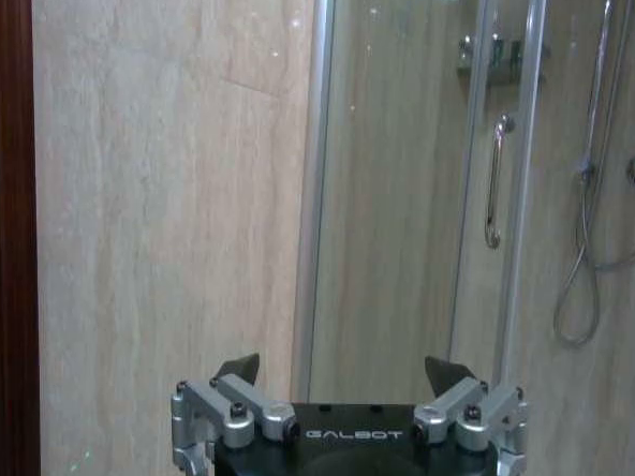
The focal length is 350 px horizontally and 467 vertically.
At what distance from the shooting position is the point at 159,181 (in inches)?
24.40

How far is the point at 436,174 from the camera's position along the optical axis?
0.60 meters

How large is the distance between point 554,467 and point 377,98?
3.456 feet

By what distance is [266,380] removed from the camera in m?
0.78

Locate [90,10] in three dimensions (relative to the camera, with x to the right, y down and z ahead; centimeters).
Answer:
(-34.4, -25.9, 54.3)

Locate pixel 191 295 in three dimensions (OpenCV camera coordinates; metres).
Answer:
(-0.239, 0.082, 0.671)

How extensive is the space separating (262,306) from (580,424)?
3.313ft

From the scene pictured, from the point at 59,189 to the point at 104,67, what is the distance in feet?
0.52

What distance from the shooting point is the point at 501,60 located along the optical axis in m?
0.54

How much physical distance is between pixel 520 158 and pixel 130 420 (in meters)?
0.74

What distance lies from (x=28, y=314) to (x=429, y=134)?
0.66m

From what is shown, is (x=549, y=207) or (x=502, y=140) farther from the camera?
(x=549, y=207)

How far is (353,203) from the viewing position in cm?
73.9

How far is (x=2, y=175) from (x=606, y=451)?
57.68 inches

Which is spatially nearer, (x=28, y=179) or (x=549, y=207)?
(x=28, y=179)

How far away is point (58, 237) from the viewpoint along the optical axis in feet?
1.77

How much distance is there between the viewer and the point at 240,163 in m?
0.71

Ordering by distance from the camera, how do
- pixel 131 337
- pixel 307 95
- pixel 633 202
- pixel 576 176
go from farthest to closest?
1. pixel 576 176
2. pixel 633 202
3. pixel 307 95
4. pixel 131 337

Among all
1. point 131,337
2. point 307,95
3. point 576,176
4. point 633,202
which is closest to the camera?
point 131,337

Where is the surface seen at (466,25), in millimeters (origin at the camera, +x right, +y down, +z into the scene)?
(245, -262, 572)

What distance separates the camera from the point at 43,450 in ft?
1.80

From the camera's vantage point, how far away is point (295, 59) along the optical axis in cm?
77.2

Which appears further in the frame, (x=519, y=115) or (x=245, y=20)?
(x=245, y=20)
